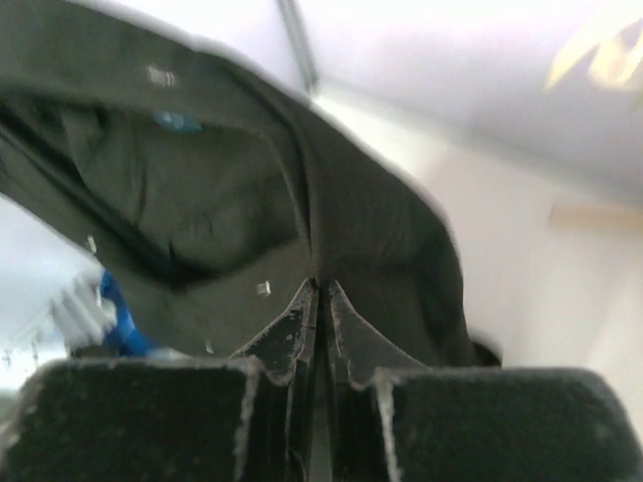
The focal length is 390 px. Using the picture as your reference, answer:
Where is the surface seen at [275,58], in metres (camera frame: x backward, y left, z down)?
(-0.931, 0.117, -0.435)

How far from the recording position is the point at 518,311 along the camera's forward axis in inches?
22.37

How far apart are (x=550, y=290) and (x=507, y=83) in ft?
1.18

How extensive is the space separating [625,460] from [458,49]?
0.78 meters

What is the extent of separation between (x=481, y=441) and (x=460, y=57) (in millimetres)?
785

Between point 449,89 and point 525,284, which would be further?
point 449,89

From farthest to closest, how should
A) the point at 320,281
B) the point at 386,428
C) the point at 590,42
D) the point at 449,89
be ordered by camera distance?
the point at 449,89 → the point at 590,42 → the point at 320,281 → the point at 386,428

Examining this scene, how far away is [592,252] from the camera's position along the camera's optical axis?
587 millimetres

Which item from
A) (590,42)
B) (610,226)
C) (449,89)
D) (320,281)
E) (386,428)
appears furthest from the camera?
(449,89)

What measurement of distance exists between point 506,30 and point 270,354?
2.281 ft

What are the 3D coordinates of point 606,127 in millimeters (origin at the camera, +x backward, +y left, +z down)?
(-610, -443, -179)

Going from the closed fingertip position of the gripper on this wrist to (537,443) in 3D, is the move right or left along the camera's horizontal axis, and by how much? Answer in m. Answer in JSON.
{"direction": "right", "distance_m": 0.018}

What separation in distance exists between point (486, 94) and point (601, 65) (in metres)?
0.19

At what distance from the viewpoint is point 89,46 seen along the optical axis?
13.7cm

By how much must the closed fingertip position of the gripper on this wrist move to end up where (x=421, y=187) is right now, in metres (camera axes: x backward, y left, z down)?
(-0.578, -0.181, -0.116)

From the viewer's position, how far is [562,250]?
0.60 meters

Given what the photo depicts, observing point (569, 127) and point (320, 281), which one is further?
point (569, 127)

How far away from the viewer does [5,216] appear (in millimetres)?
677

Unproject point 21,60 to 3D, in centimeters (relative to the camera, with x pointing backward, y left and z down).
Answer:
(-14.2, 11.1, -6.6)

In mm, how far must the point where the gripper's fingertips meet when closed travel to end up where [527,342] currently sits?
502

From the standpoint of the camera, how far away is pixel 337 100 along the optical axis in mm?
924

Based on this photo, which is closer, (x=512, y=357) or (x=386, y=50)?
(x=512, y=357)

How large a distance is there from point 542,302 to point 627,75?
336 millimetres

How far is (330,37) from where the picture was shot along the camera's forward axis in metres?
0.90

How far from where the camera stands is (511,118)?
2.365 ft

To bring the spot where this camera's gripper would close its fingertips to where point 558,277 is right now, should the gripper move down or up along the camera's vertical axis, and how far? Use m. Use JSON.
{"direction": "down", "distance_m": 0.038}

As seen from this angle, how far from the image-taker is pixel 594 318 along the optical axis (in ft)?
1.76
